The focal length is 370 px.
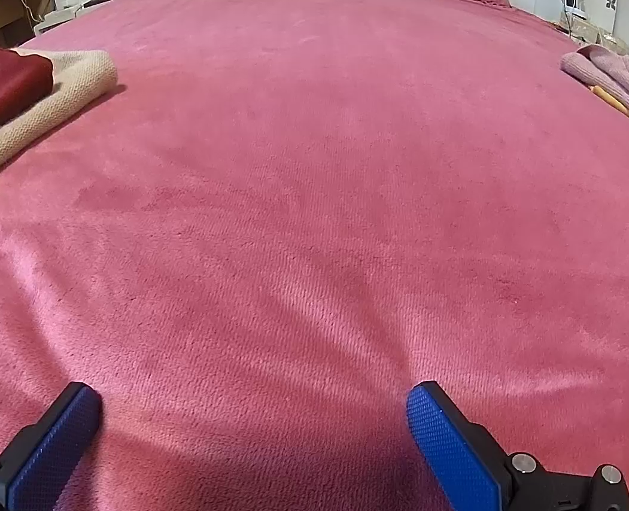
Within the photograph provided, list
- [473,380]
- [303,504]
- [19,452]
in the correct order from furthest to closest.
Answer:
1. [473,380]
2. [303,504]
3. [19,452]

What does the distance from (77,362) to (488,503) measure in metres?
0.12

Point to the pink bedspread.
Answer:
(283, 184)

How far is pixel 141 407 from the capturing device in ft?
0.28

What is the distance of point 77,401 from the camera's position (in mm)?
72

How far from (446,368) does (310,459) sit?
4.9 centimetres

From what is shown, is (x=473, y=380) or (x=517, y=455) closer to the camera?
(x=517, y=455)

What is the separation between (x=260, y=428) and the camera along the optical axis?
0.08m

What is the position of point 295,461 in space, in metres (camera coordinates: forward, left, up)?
(0.080, 0.003, -0.049)

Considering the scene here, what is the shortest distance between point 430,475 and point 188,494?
0.06m

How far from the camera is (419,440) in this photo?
0.275 feet

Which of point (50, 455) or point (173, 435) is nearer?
point (50, 455)

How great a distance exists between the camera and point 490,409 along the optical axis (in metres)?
0.09

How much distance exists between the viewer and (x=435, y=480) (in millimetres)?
79

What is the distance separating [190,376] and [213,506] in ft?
0.12

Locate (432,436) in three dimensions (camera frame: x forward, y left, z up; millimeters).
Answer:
(78, -30, -42)

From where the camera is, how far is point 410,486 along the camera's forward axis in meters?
0.08

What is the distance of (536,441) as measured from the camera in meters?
0.08
